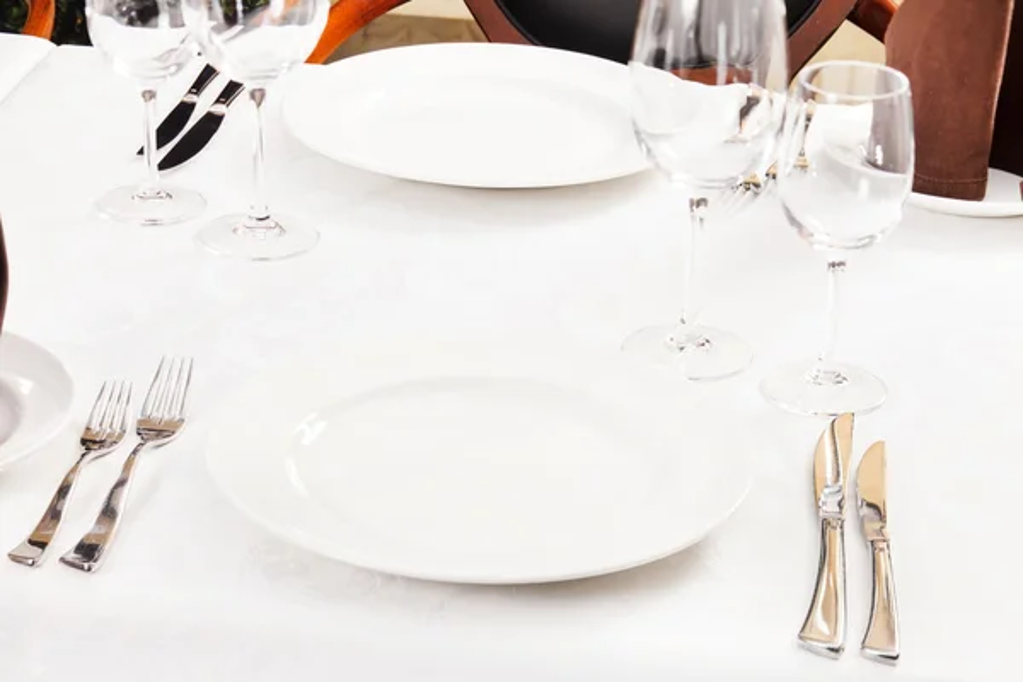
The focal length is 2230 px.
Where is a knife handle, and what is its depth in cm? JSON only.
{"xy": [827, 595], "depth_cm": 110.7}
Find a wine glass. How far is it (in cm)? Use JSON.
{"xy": [843, 205], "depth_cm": 128.8}
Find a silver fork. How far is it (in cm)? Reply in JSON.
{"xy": [149, 435], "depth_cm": 124.0}
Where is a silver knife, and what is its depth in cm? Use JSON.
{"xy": [831, 541], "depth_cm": 114.7}
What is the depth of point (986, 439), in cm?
128.1
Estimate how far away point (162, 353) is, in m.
1.35
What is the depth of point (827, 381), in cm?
133.2
